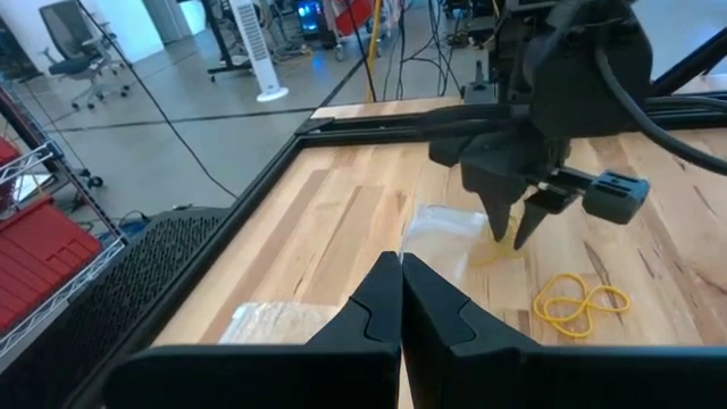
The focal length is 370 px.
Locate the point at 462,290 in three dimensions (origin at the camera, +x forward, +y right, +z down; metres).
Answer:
(0.351, 0.092, 0.078)

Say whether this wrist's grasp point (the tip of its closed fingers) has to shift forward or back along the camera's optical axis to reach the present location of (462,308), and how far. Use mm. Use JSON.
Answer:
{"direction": "back", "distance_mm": 39}

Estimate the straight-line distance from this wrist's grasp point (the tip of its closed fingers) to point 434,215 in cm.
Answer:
34.1

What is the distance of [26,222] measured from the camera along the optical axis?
39.61 inches

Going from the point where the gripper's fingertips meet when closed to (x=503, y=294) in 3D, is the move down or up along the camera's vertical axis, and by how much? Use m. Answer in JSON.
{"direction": "down", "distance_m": 0.061}

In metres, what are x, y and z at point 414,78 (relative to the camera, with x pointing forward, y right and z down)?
(2.905, 0.376, -1.021)

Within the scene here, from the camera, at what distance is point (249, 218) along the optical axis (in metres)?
0.523

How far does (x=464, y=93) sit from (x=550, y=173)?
1.405 feet

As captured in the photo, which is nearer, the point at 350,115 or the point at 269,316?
the point at 269,316

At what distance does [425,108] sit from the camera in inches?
26.93

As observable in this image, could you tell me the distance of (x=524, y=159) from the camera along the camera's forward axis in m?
0.274

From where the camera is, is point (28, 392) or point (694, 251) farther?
point (28, 392)

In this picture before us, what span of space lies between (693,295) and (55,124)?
5288mm

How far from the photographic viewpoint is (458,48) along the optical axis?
133.62 inches

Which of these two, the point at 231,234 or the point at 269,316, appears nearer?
the point at 269,316

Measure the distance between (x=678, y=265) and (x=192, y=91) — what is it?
176.73 inches

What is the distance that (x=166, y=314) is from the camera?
393mm

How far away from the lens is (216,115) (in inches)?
126.94

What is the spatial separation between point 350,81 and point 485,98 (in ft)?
9.332

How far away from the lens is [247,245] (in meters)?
0.474

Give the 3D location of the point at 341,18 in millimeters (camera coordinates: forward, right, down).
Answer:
(3741, -257, -1934)

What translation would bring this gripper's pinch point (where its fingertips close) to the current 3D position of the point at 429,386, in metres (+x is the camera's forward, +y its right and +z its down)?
(-0.038, 0.002, 0.016)

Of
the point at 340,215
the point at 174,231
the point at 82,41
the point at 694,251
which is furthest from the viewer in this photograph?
the point at 82,41

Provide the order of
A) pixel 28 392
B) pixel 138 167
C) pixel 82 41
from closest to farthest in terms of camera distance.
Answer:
pixel 28 392
pixel 138 167
pixel 82 41

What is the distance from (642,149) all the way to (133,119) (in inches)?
164.45

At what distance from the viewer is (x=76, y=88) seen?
4.290 meters

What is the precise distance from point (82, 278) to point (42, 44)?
4265 millimetres
